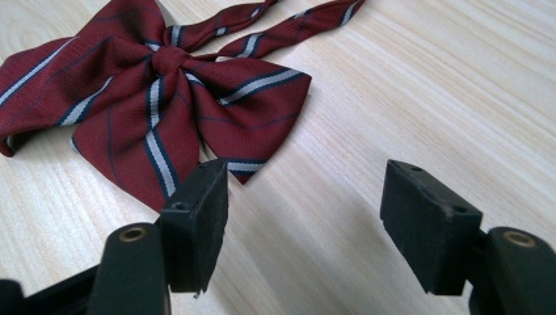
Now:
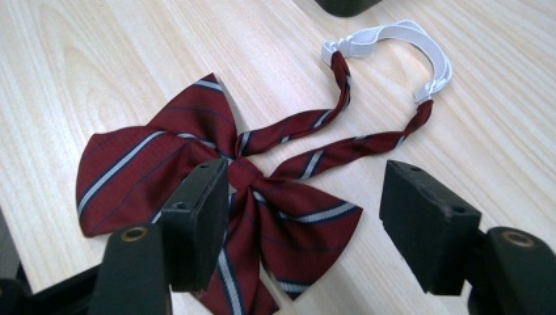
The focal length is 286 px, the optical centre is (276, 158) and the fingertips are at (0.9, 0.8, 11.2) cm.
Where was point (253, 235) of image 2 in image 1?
[188, 115]
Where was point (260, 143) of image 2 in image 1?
[193, 36]
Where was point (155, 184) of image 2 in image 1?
[74, 78]
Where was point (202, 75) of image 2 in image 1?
out of view
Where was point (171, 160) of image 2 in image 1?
[92, 55]
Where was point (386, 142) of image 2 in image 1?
[331, 15]
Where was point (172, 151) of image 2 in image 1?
[94, 46]
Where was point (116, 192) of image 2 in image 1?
[29, 91]
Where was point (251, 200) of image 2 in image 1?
[183, 80]
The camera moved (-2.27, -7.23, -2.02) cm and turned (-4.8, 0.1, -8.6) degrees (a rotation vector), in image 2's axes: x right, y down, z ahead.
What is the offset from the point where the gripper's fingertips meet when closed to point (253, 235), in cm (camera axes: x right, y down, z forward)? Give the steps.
In image 1: (188, 115)
Lens distortion: small
Corrected for the turn = (188, 115) rotated by (4.8, -0.1, 8.6) degrees = (195, 77)
Shift in y = 77 - 235 = -158 px
Pixels from centre = 77 - 158 = -81 px
Depth = (focal length × move down - pixels from centre × move ahead) / shift = (286 × (-7.23) - (-81) × (-2.02)) / (-158) = (-2067.78 - 163.62) / (-158) = -2231.4 / (-158) = 14.1 cm
Right of the camera = (x - centre x) × depth / focal length = (253 - 276) × 14.1 / 286 = -1.1 cm
Down from the camera = (y - centre y) × depth / focal length = (235 - 158) × 14.1 / 286 = 3.8 cm
Offset = (right, down, depth) - fingertips = (-1.1, 3.8, 14.1) - (0.9, 0.8, 11.2) = (-2.0, 3.0, 2.9) cm
Would closing now pinch that exact spot? no
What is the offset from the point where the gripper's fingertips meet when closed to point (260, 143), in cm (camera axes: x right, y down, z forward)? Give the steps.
In image 1: (193, 36)
Lens distortion: small
Corrected for the turn = (193, 36) rotated by (4.8, -0.1, 8.6) degrees = (211, -5)
Shift in y = -5 - 143 = -148 px
Pixels from centre = -5 - 158 = -163 px
Depth = (focal length × move down - pixels from centre × move ahead) / shift = (286 × (-7.23) - (-163) × (-2.02)) / (-148) = (-2067.78 - 329.26) / (-148) = -2397.04 / (-148) = 16.2 cm
Right of the camera = (x - centre x) × depth / focal length = (260 - 276) × 16.2 / 286 = -0.9 cm
Down from the camera = (y - centre y) × depth / focal length = (143 - 158) × 16.2 / 286 = -0.8 cm
Offset = (right, down, depth) - fingertips = (-0.9, -0.8, 16.2) - (0.9, 0.8, 11.2) = (-1.8, -1.6, 5.0) cm
Would closing now pinch that exact spot? no
